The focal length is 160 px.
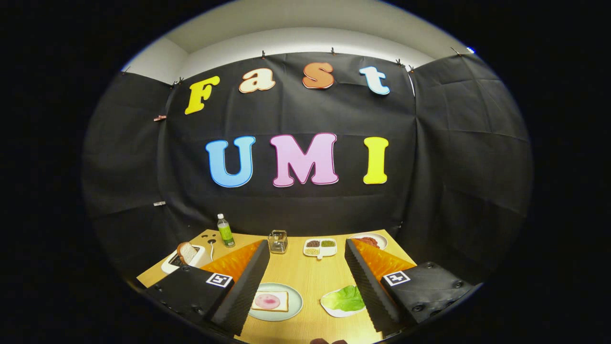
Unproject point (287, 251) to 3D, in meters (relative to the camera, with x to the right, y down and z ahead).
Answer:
(-0.111, 0.406, 0.683)

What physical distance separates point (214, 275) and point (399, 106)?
1.186 metres

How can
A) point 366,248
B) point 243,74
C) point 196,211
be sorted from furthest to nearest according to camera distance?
point 196,211 → point 243,74 → point 366,248

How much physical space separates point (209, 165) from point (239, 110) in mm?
423

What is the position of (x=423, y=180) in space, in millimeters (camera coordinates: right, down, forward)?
(731, 14, 816)

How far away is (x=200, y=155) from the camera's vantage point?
31.87 inches

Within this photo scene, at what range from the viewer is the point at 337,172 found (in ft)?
2.806

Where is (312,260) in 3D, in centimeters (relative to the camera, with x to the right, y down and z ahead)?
(1.1, 41.5, 60.3)

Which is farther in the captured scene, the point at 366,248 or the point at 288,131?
the point at 288,131

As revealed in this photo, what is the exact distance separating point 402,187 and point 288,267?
0.856m

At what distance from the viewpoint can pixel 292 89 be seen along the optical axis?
78.5 cm

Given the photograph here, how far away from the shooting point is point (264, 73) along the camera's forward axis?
2.521 ft

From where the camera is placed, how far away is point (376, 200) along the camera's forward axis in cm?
89.1

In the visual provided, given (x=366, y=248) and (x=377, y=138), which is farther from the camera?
(x=377, y=138)

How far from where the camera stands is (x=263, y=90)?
2.549 ft

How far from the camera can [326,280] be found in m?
0.465

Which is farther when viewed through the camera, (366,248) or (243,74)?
(243,74)

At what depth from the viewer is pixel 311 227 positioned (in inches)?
34.95

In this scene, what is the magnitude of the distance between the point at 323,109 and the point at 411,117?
2.032 ft

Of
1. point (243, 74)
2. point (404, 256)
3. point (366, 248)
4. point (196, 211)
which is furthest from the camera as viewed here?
point (196, 211)

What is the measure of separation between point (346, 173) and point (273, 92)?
0.701 meters

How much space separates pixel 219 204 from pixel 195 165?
0.329 m

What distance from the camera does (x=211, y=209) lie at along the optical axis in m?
0.855
